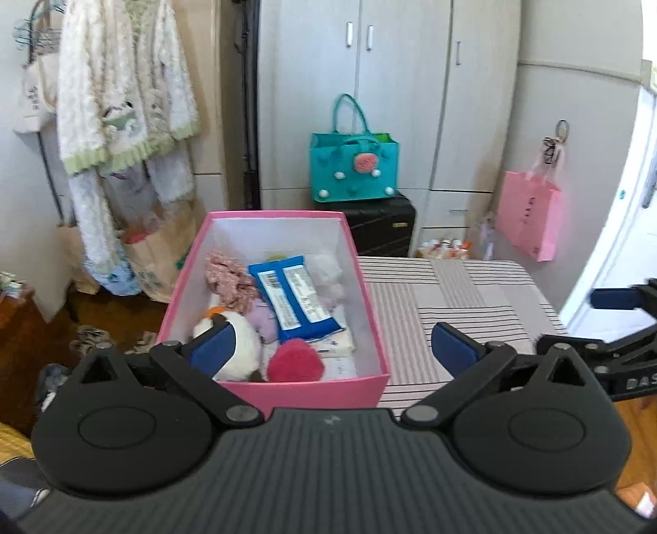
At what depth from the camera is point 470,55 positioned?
0.917 meters

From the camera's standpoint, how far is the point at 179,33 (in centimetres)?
82.9

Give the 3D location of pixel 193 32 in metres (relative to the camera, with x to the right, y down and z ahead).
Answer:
(-0.515, -0.827, 0.843)

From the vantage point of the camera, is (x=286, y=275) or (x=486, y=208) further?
(x=486, y=208)

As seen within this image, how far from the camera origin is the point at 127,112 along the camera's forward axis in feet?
2.148

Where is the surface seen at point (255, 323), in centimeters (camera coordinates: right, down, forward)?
(-9.6, 8.9, 37.3)

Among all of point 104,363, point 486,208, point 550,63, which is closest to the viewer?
point 104,363

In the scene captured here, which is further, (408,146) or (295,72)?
(408,146)

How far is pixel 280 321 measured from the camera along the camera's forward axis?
1.146ft

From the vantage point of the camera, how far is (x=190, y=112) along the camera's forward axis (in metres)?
0.916

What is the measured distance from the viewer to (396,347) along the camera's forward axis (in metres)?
0.389

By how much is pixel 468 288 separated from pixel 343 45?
34.89 inches

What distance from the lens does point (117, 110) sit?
623mm

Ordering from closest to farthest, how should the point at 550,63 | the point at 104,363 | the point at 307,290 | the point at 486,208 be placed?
the point at 104,363, the point at 307,290, the point at 550,63, the point at 486,208

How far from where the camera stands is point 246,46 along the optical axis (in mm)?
1040

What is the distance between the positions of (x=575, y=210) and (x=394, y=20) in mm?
898

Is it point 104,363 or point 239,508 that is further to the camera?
point 104,363

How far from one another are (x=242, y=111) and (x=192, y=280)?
44.27 inches

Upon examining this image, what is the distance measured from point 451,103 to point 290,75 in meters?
0.618

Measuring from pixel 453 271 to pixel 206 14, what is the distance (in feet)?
3.901

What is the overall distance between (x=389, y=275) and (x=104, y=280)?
1.138 metres

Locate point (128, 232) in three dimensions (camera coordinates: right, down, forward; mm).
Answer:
(-792, -80, 1011)

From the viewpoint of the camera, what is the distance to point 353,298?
1.223 ft
